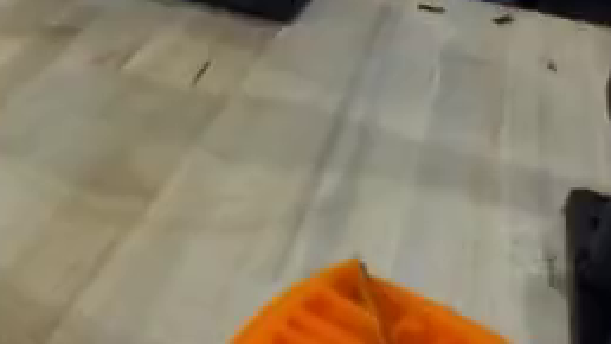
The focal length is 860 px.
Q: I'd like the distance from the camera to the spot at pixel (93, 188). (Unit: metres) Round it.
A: It's roughly 0.52 m from the lens.
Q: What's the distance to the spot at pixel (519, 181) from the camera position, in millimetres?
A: Roughly 627 mm.
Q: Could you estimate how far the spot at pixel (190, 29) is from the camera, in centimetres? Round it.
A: Depth: 77 cm.
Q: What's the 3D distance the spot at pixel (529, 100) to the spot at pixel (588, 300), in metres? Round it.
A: It comes to 0.29 m.
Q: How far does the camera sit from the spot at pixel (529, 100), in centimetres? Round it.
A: 76 cm.
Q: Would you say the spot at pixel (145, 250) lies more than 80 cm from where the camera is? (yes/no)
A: no
